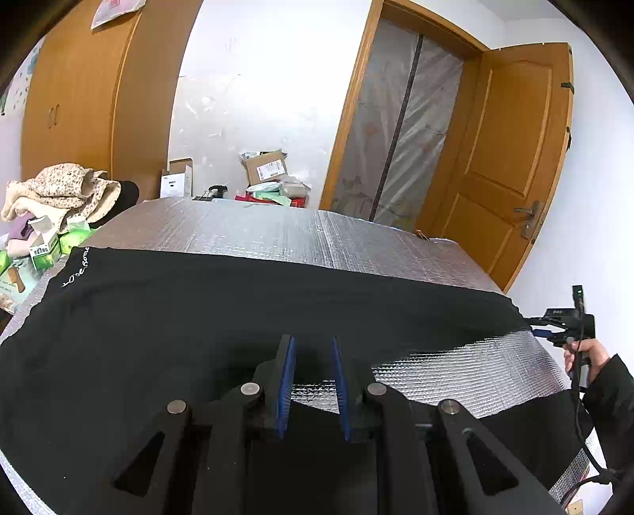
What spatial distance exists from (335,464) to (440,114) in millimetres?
1968

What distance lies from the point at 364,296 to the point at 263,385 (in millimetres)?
250

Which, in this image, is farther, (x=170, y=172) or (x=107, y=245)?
(x=170, y=172)

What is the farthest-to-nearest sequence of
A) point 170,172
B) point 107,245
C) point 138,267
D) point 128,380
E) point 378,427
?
point 170,172 → point 107,245 → point 138,267 → point 128,380 → point 378,427

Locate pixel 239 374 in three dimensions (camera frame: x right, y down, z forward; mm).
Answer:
(-60, 78, 179)

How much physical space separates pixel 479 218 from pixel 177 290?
1.367 metres

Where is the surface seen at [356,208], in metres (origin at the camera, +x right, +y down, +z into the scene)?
(0.306, -0.496, 1.698)

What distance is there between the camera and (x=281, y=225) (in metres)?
0.476

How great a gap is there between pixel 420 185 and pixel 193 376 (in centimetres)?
186.4

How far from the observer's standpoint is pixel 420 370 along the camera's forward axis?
0.236 m

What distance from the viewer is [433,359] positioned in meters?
0.253

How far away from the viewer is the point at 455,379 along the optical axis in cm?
23.0

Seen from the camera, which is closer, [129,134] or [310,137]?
[129,134]

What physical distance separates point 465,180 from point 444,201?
0.812 feet

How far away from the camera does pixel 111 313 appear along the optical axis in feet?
0.579

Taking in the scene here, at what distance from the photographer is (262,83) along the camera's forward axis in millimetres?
954

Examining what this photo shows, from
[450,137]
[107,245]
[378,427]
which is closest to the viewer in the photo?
[378,427]

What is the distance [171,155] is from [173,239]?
1151mm

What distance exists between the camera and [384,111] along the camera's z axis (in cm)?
129.5

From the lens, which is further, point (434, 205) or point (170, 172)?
point (434, 205)

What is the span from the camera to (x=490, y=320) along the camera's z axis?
34.6 cm

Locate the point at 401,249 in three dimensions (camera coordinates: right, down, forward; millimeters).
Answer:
(191, -60, 509)

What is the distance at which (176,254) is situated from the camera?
290 mm
